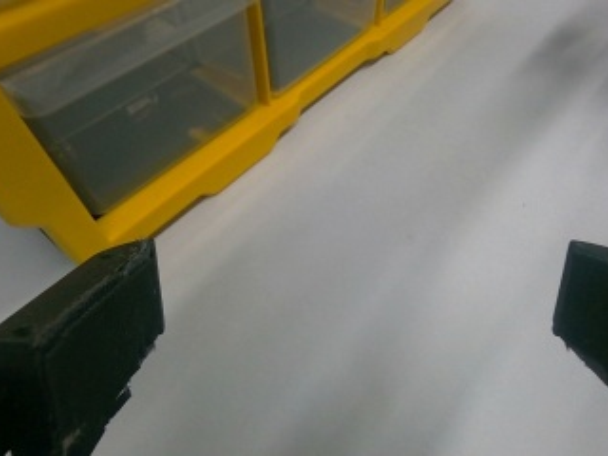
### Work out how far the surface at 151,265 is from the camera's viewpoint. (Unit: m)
0.084 m

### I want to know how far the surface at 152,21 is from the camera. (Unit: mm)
164 mm

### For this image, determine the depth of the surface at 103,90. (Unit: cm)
16.8 cm

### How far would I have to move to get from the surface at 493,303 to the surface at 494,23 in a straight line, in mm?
277 mm

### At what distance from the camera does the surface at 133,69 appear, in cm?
17.3 cm

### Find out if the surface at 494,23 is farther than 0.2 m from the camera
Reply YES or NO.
YES

